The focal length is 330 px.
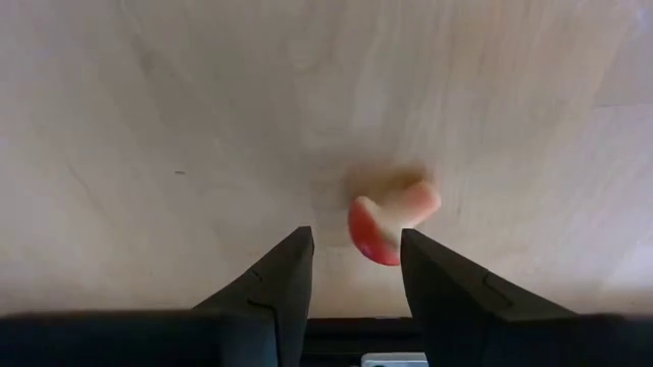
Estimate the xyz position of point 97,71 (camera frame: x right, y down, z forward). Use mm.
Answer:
(-74, -36, 105)

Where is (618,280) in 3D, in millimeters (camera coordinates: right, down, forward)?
(150, 49, 169)

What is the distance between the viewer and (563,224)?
0.14 m

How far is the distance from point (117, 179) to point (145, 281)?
0.08 m

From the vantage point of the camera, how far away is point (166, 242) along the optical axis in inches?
6.34

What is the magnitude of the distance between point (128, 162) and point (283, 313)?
0.333ft

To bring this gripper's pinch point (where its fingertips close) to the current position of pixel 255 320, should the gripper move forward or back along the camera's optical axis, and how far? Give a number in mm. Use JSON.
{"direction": "back", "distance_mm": 62}

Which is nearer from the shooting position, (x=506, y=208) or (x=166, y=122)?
(x=166, y=122)

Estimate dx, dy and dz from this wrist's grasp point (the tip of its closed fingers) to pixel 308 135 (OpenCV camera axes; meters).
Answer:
(-0.017, -0.036, 0.009)

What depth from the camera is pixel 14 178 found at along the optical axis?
13.7cm

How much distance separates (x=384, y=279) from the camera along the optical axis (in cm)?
17.5

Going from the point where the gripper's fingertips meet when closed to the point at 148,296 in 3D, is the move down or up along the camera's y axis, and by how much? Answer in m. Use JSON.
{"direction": "down", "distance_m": 0.048}

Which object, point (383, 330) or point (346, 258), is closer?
point (346, 258)

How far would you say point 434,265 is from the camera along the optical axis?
8.0cm

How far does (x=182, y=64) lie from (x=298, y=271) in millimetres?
74

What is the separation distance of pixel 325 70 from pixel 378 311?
5.87 inches

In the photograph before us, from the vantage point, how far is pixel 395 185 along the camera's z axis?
0.432 ft

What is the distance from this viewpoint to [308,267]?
3.61 inches

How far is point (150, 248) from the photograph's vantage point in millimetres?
165

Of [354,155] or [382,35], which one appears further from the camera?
[354,155]

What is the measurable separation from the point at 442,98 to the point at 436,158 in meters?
0.02

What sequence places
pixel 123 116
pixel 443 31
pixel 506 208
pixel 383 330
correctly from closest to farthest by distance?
pixel 443 31 → pixel 123 116 → pixel 506 208 → pixel 383 330

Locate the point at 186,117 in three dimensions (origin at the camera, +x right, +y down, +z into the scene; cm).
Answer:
(-4.9, -2.4, 11.5)

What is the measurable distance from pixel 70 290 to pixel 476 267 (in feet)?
0.74

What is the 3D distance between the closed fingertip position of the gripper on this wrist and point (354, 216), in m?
0.02

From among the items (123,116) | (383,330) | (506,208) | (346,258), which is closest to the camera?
(123,116)

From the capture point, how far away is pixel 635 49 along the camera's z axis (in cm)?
9.5
